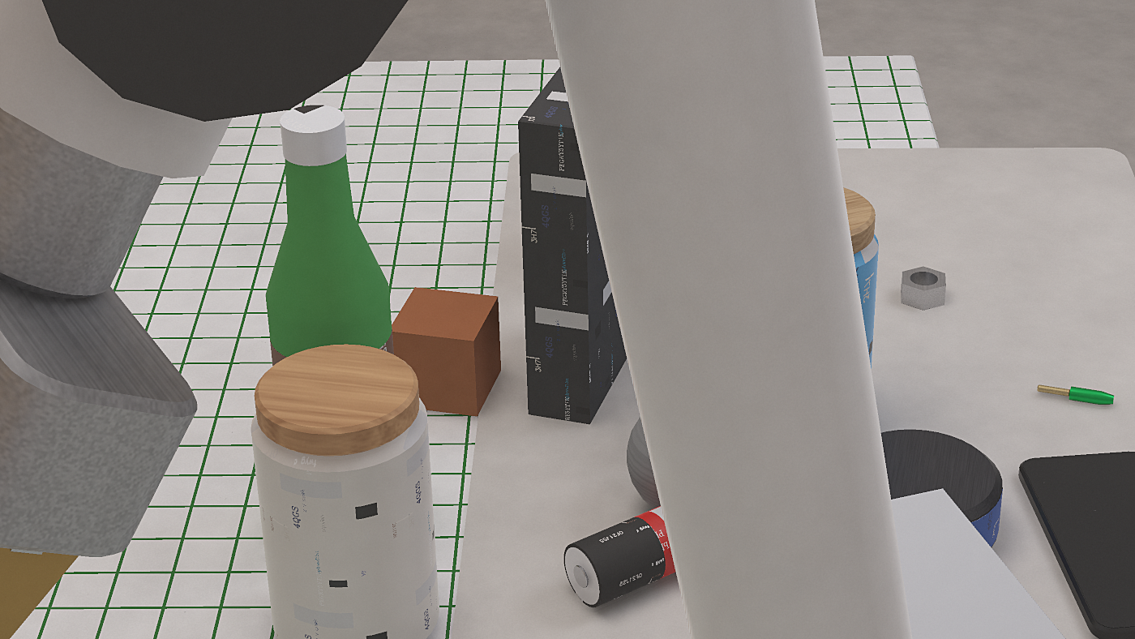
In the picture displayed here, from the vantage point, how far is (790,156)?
1.978 feet

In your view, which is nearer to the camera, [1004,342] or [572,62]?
[572,62]

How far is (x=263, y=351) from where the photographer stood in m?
1.291

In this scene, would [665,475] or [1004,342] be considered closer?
[665,475]

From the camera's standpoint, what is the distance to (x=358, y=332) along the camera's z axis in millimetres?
1058

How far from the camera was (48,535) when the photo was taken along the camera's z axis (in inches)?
21.83

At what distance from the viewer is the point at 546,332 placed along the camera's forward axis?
1.193m

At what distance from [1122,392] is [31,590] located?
0.793m

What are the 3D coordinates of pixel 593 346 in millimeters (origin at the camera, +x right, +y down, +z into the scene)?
(14, 15, 1199)

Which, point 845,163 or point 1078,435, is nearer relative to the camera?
point 1078,435

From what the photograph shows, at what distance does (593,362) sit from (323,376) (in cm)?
23.2

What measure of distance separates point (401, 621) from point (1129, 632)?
0.344 m

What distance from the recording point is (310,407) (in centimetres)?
98.7

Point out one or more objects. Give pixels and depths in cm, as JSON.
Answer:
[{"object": "nut", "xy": [922, 288], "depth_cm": 130.9}, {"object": "plug", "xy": [1080, 394], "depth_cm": 122.1}]

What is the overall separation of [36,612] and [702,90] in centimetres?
61.9

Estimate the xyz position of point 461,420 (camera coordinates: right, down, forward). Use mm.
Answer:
(-59, 56, 1225)

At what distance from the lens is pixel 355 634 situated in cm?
102.6

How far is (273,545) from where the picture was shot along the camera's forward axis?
1.019 meters
